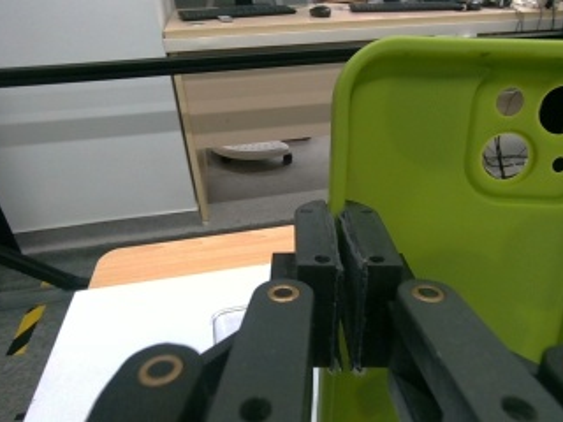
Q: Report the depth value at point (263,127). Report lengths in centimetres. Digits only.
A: 147.1
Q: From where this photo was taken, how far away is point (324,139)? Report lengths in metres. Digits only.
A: 2.242
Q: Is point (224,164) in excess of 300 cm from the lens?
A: No.
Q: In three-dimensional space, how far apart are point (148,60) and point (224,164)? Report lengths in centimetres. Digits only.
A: 108.1
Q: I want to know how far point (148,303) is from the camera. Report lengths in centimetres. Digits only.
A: 39.8
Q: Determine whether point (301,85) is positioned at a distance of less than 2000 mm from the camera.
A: Yes.
